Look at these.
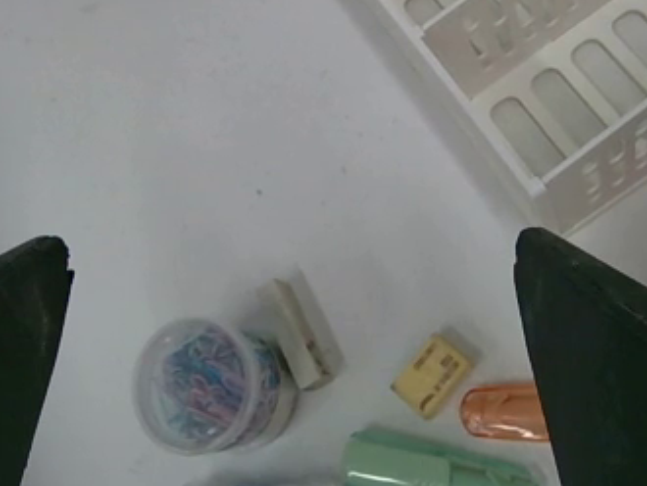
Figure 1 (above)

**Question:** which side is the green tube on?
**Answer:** right

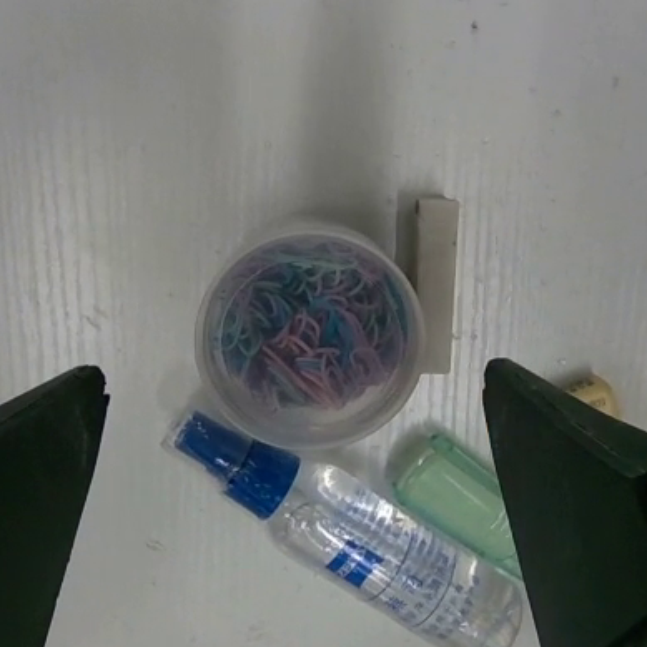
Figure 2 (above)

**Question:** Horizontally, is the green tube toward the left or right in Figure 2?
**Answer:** right

